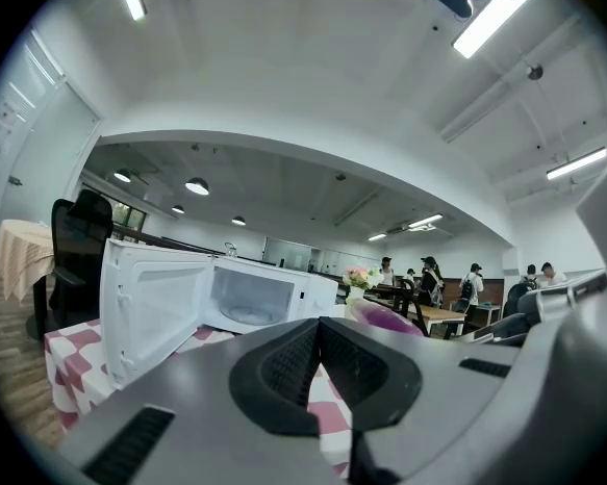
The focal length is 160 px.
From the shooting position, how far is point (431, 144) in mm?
1534

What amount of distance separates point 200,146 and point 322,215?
128.82 inches

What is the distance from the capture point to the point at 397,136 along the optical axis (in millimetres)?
1482

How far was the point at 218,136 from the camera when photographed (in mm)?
1360

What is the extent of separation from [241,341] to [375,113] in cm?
231.5

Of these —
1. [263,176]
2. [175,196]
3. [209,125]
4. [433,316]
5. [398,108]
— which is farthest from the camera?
[175,196]

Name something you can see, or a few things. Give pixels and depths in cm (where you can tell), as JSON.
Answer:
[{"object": "eggplant", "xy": [380, 313]}, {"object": "microwave", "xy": [244, 296], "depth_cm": 73.7}]

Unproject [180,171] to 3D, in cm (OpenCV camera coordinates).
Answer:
(-306.9, -172.5, 315.9)

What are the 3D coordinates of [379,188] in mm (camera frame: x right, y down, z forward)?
(1472, -1043, 2751)

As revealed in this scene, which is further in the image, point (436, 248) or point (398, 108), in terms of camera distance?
point (436, 248)

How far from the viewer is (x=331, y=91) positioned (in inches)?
56.00

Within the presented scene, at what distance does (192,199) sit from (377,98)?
200.66 inches

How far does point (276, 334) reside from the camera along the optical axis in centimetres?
8.0

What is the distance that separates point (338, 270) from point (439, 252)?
2750 millimetres

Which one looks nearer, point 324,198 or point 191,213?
point 324,198

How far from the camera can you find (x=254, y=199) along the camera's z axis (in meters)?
4.056

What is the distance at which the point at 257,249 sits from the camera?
4.222 m

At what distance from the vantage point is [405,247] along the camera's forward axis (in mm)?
4224
